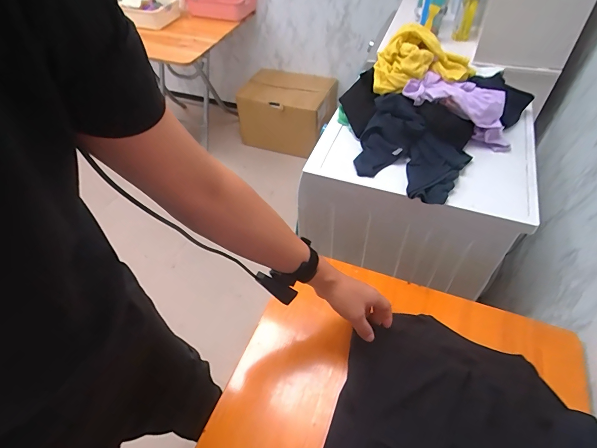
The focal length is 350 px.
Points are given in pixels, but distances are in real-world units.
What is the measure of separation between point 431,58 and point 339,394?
31.18 inches

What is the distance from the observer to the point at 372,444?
0.564 metres

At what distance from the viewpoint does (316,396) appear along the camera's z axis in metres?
0.617

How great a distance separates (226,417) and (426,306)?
0.452m

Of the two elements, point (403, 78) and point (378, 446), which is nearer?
point (378, 446)

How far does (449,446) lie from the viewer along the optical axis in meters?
0.546

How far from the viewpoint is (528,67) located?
1.048 meters

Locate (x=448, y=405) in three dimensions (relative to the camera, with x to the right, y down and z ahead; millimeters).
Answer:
(250, 304, 584)

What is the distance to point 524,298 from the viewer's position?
35.41 inches

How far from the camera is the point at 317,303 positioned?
2.339 feet

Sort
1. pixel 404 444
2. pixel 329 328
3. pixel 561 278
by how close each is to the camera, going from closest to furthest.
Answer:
1. pixel 404 444
2. pixel 329 328
3. pixel 561 278

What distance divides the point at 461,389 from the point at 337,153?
69.4 cm

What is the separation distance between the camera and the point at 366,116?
3.018ft

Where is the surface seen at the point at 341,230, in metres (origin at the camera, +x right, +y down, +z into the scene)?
(0.115, 0.018, 0.929)

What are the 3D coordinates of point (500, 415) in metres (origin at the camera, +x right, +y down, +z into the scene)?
(0.328, 0.311, 0.565)

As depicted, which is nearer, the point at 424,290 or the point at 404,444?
the point at 404,444

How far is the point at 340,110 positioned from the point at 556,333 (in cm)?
71.4

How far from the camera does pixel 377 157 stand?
88.8 centimetres

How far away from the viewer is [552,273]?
0.836 m

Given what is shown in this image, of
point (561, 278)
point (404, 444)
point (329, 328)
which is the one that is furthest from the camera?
point (561, 278)

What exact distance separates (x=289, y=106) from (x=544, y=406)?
167.0 centimetres

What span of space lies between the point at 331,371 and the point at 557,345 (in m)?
0.426

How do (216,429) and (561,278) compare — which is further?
(561,278)
